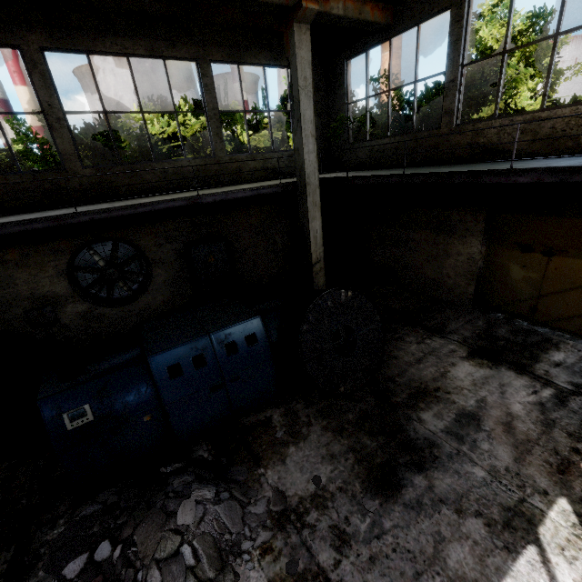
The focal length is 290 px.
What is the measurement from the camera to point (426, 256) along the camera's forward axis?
9469mm

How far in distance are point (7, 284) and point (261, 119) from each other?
1262cm

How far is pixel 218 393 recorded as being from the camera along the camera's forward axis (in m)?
5.32

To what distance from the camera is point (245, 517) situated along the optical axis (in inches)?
161

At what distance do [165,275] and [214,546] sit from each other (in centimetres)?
777

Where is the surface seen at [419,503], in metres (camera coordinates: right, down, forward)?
(1.79, 2.95, 4.05)

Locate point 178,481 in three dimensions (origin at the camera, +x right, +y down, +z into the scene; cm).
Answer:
(-164, 279, 426)

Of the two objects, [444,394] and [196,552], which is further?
[444,394]

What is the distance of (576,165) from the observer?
419 centimetres

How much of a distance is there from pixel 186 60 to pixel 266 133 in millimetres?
6137

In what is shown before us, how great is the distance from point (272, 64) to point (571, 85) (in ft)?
186

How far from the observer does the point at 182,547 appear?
3576 millimetres

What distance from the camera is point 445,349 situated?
7.09 m

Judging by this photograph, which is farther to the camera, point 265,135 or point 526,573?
point 265,135

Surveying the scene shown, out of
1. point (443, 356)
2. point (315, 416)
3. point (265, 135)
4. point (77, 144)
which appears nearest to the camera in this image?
point (315, 416)

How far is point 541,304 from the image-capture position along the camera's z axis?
24.5 feet

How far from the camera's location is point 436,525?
3.79m

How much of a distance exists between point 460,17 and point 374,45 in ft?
9.06

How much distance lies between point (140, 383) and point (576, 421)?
7363 millimetres

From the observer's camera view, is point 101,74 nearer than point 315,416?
No

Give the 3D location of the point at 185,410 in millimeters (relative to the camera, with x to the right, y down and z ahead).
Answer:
(-1836, 2072, 5043)

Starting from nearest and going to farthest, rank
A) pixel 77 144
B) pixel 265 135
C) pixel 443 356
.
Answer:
pixel 443 356, pixel 265 135, pixel 77 144

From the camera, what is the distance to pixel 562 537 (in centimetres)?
354
